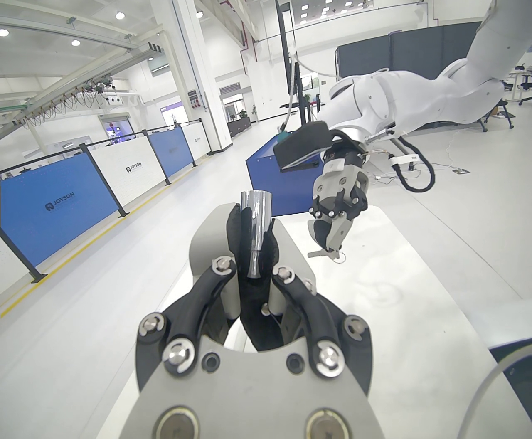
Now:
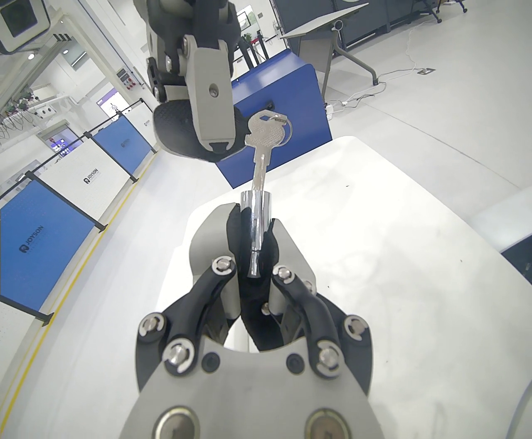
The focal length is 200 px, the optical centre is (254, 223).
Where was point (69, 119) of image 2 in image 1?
[131, 114]
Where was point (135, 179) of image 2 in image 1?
[169, 183]
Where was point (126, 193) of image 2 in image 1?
[156, 192]
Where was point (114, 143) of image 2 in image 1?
[163, 146]
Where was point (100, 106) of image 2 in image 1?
[162, 113]
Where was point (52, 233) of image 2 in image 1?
[79, 203]
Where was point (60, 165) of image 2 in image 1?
[109, 149]
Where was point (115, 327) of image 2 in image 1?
[100, 309]
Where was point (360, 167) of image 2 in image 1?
[378, 234]
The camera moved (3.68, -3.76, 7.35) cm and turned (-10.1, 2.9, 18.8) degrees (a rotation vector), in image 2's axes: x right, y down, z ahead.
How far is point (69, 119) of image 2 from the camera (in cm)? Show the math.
Match in image 1: (131, 114)
Lens distortion: too large to triangulate
Depth by eye: about 471.1 cm
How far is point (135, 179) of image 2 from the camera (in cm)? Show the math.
Match in image 1: (169, 183)
Lens distortion: small
Corrected for the turn = (169, 183) rotated by (10.1, -2.9, -18.8) degrees = (138, 178)
Shift in x = 138 - 135 = 3 px, too small to triangulate
Depth by eye: about 417.1 cm
